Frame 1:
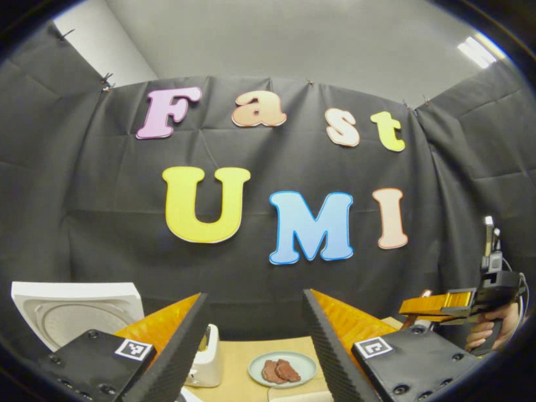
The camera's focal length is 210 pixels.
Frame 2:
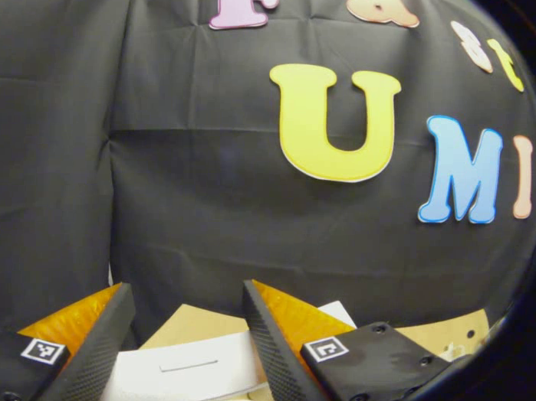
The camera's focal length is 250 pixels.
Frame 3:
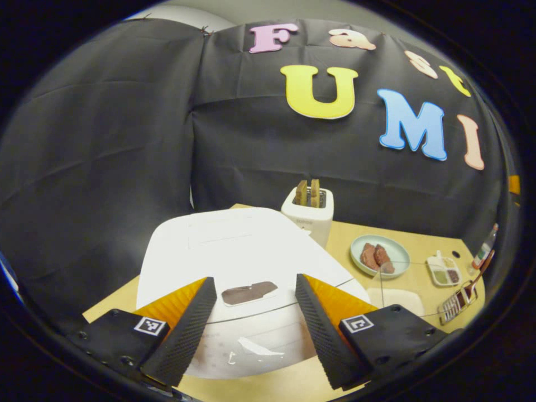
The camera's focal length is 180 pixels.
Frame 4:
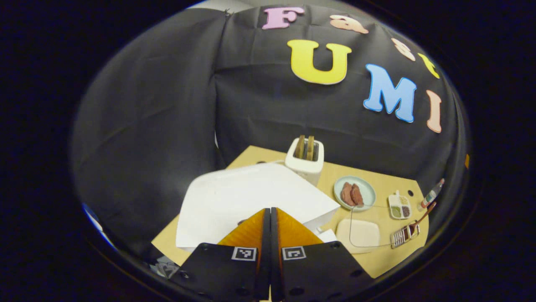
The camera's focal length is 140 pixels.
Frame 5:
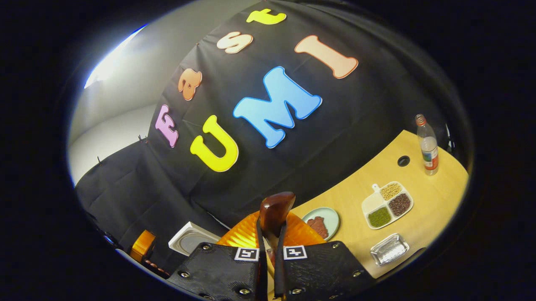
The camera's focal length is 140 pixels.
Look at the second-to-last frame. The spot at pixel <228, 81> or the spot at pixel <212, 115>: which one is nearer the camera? spot at pixel <228, 81>
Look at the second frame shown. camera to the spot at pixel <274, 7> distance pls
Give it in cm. 56.3
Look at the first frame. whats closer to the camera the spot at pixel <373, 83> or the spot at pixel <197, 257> spot at pixel <197, 257>
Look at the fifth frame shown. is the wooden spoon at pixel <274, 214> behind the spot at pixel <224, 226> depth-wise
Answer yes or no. no
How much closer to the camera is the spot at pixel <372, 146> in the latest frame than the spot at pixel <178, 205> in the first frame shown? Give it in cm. 29.5
